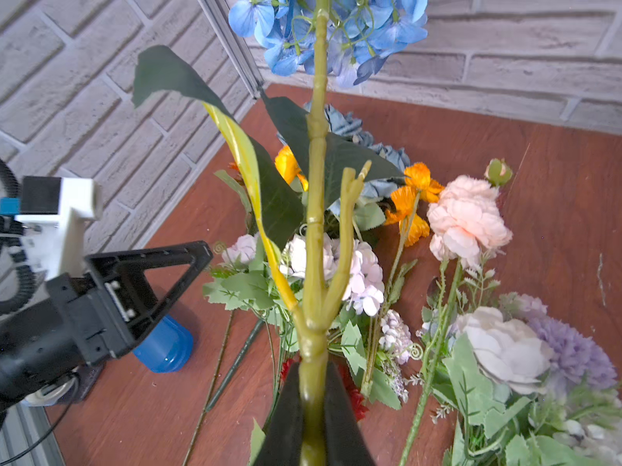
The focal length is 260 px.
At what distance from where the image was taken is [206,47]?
1.804 ft

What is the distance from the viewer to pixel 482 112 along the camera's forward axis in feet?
1.359

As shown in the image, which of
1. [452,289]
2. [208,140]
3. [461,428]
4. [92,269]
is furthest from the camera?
[208,140]

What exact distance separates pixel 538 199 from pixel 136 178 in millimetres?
667

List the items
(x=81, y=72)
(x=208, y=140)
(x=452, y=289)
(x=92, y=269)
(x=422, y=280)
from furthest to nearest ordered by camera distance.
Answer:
(x=208, y=140) > (x=81, y=72) > (x=422, y=280) > (x=452, y=289) > (x=92, y=269)

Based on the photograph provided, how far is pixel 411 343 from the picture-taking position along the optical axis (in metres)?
0.281

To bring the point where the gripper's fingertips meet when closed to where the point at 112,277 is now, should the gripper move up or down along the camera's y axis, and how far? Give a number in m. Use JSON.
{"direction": "up", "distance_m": 0.020}

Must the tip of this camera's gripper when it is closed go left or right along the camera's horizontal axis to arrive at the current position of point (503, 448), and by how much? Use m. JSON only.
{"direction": "right", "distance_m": 0.145}

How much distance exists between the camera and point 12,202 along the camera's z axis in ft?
0.668

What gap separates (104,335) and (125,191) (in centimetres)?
43.8

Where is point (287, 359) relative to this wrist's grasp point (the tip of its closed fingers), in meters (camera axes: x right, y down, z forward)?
(-0.025, 0.083, 0.200)

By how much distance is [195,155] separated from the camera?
615 mm

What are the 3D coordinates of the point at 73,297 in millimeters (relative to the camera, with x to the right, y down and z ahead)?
(-162, 41, 180)

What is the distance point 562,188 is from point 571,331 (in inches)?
7.69

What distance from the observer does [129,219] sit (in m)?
0.547

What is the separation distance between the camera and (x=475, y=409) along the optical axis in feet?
0.664

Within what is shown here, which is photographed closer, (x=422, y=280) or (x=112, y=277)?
(x=112, y=277)

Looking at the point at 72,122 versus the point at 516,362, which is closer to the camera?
the point at 516,362

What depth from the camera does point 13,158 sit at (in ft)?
1.264

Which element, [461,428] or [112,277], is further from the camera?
[461,428]

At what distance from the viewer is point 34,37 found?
0.360 metres

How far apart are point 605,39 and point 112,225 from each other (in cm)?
78.1

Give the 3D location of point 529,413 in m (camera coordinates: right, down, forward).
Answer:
(0.151, 0.117, 0.183)

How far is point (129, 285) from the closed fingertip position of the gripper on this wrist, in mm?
159

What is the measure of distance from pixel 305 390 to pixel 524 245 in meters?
0.333

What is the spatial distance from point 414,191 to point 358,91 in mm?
294

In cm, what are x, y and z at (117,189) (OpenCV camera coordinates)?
(-37.7, -8.1, 51.0)
